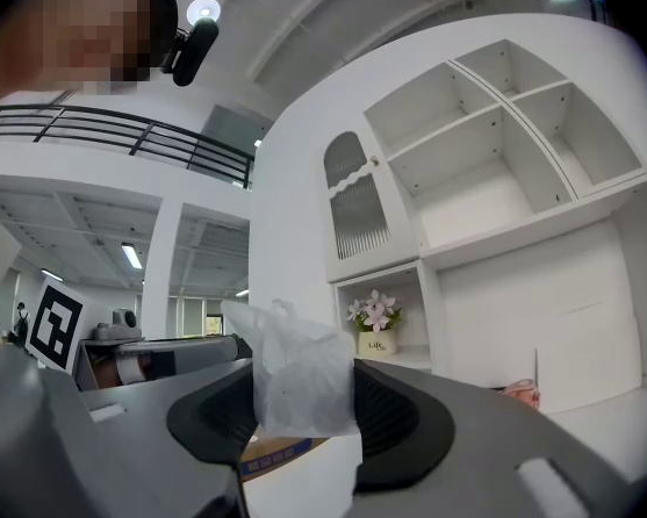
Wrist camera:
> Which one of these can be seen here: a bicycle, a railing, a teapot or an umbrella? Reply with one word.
Railing
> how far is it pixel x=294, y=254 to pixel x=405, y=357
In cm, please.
90.8 cm
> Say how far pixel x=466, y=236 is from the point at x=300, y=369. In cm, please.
67.1 cm
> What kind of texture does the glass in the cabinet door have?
Vertical ribbed lines
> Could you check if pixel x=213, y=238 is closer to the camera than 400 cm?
Yes
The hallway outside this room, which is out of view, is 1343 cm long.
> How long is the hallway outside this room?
The hallway is 1343 cm long.
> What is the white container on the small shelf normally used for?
Holding flowers
